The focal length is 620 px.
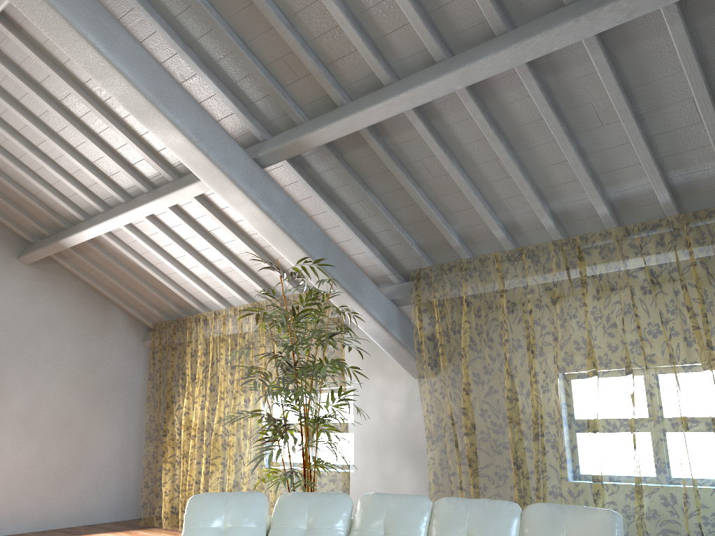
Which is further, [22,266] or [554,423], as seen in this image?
[554,423]

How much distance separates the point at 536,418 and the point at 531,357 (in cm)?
166

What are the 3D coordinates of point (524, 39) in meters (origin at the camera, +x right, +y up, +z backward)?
(0.95, 1.29, -3.50)

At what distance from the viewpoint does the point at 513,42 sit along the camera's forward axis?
11.7 feet

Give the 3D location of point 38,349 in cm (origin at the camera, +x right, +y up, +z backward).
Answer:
(-400, -102, -775)

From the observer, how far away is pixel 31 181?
6550 millimetres

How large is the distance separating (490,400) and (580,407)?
5.33 feet

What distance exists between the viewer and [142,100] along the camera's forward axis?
4.31 metres

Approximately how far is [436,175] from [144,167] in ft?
9.37

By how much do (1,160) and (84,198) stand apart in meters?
0.97

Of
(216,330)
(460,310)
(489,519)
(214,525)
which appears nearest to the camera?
(489,519)

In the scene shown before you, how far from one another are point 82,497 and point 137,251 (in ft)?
10.8

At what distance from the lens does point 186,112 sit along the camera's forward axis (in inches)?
177

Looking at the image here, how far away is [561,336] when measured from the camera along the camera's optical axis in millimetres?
10662

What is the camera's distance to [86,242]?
7298mm

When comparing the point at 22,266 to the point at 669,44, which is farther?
the point at 22,266

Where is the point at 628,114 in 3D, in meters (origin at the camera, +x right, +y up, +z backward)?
(1.71, 0.97, -3.91)

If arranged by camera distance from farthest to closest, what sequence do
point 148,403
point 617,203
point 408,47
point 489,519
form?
point 148,403 → point 617,203 → point 408,47 → point 489,519

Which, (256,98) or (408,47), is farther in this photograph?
(256,98)

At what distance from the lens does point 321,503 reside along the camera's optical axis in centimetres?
352

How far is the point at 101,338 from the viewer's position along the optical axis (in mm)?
8408

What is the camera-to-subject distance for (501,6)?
3645mm

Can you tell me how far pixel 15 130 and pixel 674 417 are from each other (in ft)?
30.2
